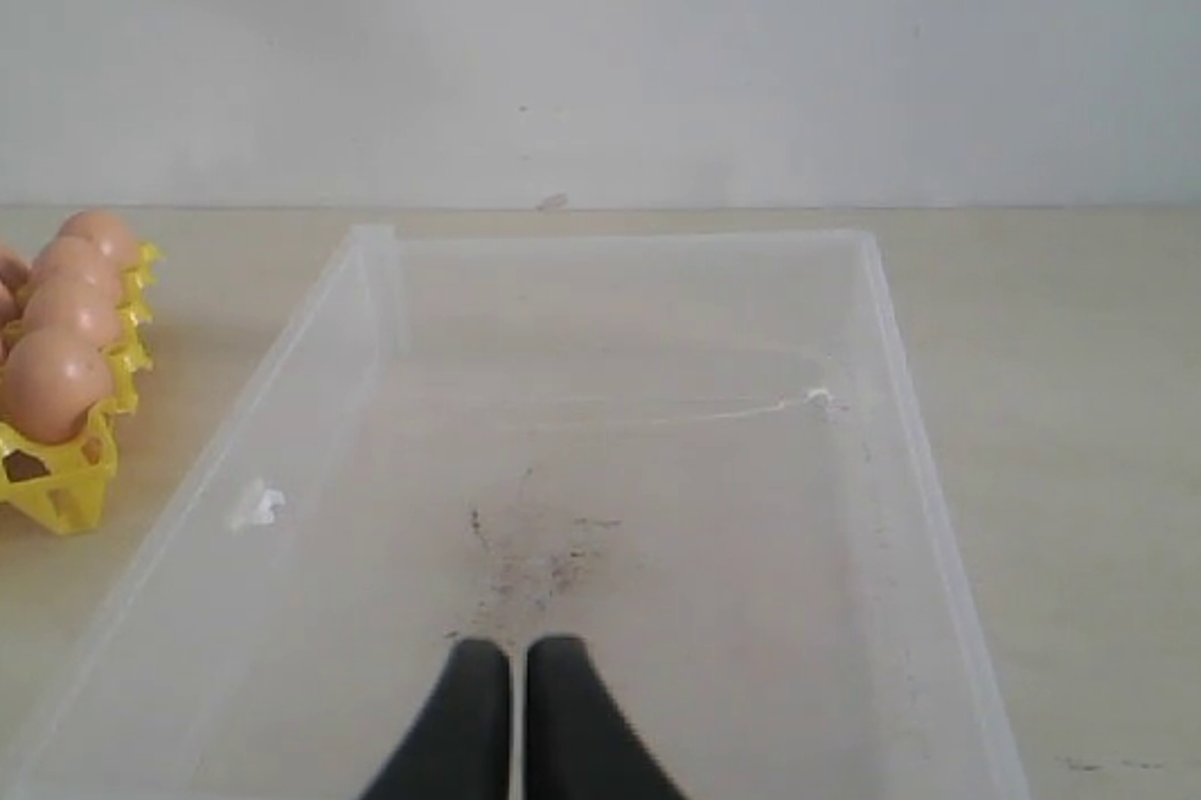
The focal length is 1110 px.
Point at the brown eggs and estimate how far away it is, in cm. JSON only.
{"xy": [52, 381], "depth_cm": 47.0}
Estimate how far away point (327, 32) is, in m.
0.68
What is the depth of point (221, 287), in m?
0.67
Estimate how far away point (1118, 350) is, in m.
0.50
